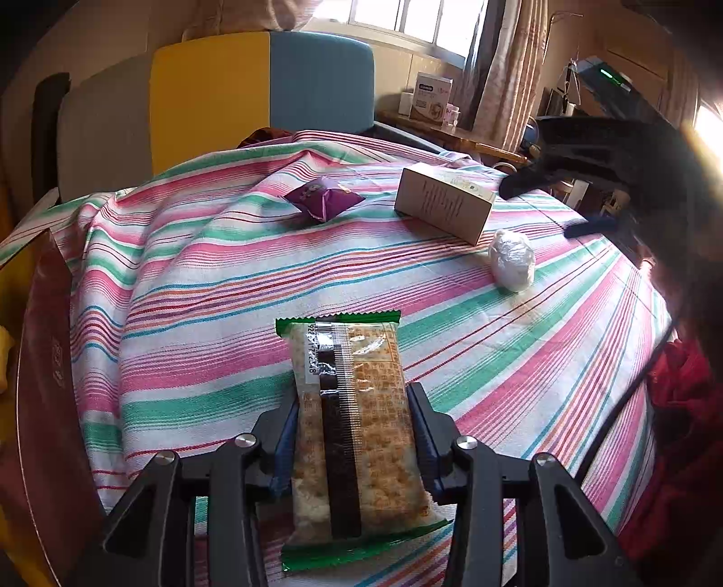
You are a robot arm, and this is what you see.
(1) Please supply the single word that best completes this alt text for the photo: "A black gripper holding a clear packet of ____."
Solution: Crackers
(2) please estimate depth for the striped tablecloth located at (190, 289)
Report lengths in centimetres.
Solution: Looks like 15.0 centimeters.
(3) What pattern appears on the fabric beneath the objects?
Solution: Multicoloured stripes
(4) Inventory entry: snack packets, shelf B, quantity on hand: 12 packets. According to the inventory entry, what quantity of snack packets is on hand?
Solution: The quantity on hand is 12 packets.
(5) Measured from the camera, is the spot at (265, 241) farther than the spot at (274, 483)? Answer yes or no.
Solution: Yes
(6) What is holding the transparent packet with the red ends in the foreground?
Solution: A black gripper; the packet's ends are green.
